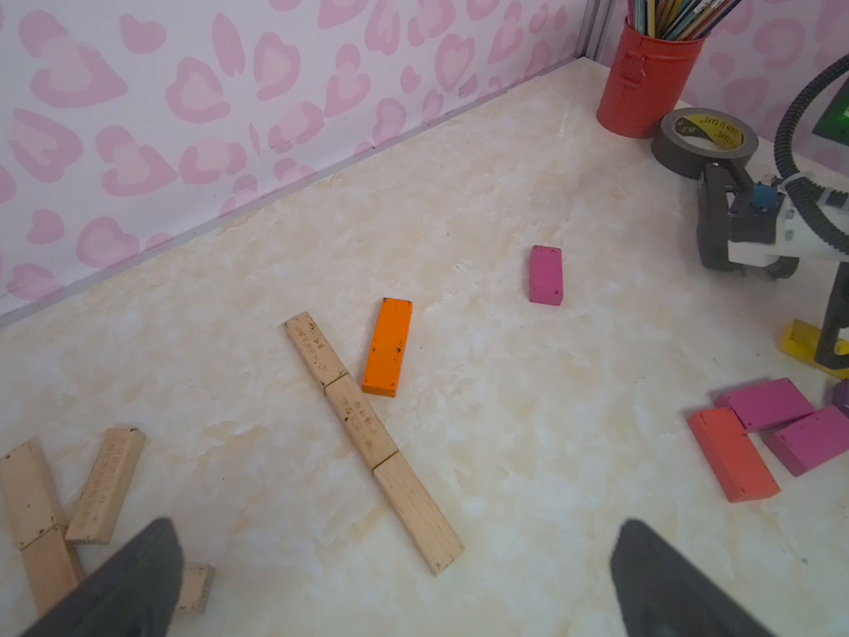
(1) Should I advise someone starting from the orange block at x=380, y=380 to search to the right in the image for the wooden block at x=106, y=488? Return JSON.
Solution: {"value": "no"}
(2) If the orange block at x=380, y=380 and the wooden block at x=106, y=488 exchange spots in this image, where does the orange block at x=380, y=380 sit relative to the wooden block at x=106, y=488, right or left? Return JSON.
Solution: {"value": "left"}
